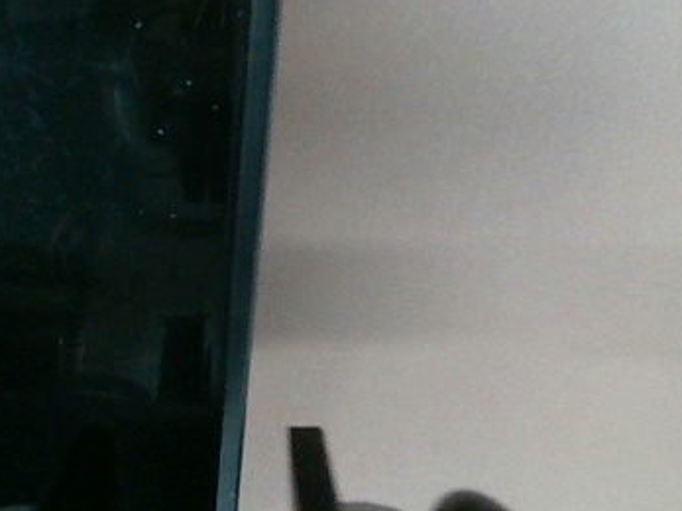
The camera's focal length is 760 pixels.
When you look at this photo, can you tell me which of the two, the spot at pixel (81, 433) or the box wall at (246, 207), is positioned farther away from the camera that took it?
the spot at pixel (81, 433)
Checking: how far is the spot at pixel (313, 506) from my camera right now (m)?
about 0.13 metres
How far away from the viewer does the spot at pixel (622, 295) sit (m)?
about 0.24 metres
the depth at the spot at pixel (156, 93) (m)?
about 0.19 metres
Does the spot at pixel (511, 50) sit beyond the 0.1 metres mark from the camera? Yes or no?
yes
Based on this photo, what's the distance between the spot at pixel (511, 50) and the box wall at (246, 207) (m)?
about 0.09 metres
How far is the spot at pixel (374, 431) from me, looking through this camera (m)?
about 0.27 metres
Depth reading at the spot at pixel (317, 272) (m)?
about 0.24 metres
